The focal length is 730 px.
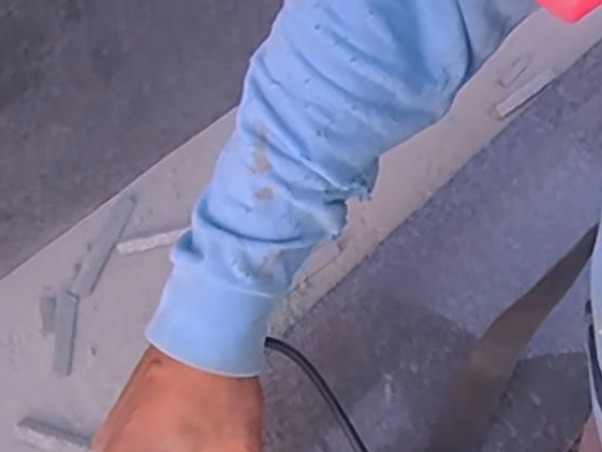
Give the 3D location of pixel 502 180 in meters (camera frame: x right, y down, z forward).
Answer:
(0.183, -0.041, 0.645)

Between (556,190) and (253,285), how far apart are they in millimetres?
365

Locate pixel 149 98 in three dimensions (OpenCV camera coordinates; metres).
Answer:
(-0.127, -0.109, 0.635)

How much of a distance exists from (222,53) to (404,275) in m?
0.258

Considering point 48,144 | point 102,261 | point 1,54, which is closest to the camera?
point 1,54

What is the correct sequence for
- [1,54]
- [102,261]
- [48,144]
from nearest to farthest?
[1,54] → [48,144] → [102,261]

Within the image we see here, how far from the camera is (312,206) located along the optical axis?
387 millimetres

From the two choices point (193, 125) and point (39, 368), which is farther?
point (193, 125)

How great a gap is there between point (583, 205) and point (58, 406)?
0.467 m

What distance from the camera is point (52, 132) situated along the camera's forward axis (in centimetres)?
58.4

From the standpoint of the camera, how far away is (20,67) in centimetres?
52.8

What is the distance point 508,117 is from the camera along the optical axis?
700 mm

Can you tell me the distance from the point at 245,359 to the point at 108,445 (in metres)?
0.080

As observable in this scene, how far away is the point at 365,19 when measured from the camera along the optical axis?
356mm

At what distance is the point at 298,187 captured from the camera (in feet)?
1.250

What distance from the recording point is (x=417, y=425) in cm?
54.0

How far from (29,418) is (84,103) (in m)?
0.245

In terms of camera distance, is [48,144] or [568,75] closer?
[48,144]

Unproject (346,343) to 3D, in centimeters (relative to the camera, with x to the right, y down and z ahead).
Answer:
(3.6, 9.2, 57.6)

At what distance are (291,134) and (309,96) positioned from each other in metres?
0.022

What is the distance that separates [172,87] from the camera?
646mm

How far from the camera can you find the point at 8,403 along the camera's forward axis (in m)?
0.600
